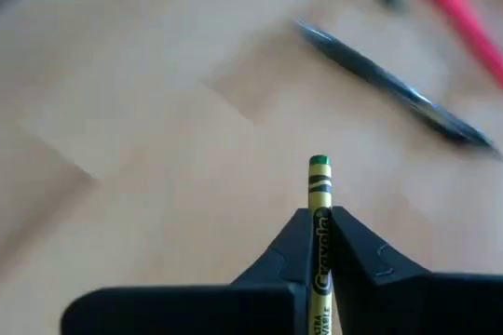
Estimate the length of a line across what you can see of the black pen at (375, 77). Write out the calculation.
Real span: about 12.1 cm
Opposite edges: (301, 29), (482, 147)
Span in the image = sqrt((482 - 301)^2 + (147 - 29)^2) = 216 px
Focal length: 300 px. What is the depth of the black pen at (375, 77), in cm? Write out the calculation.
Distance from the camera = focal length * real span / span in the image = 300 * 12.1 / 216 = 16.8 cm
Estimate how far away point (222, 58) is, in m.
0.15
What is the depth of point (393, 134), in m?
0.16
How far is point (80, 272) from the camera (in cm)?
12.3
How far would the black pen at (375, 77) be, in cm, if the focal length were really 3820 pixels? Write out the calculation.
Distance from the camera = focal length * real span / span in the image = 3820 * 12.1 / 216 = 214.0 cm
